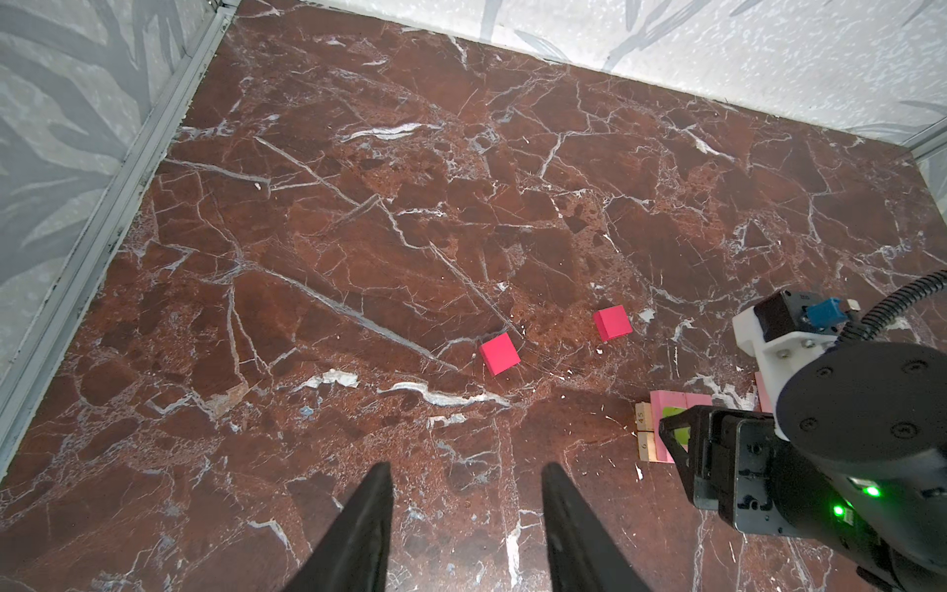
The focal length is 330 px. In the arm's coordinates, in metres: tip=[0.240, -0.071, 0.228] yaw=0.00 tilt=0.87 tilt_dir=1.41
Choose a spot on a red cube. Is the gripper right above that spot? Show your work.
Red cube: pixel (497, 352)
Going straight down, the gripper lands at: (422, 456)
Error right in the picture ≈ 0.068 m
Error up in the picture ≈ 0.087 m
Picture right, in the arm's axes = (cos(yaw), sin(yaw)) = (cos(0.00), sin(0.00)) = (1.000, 0.000)
Picture up, in the arm's axes = (-sin(yaw), cos(yaw)) = (0.000, 1.000)
Move = error right × picture right + error up × picture up = 0.068 × (1.000, 0.000) + 0.087 × (0.000, 1.000) = (0.068, 0.087) m
Goal = tip + move = (0.240, -0.071) + (0.068, 0.087) = (0.308, 0.016) m
Length of the move = √(0.068² + 0.087²) = 0.110 m
Lined up (within 0.02 m)? 0.110 ≥ 0.02, so no
